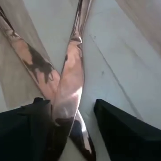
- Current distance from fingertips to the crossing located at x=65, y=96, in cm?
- 1.8 cm.
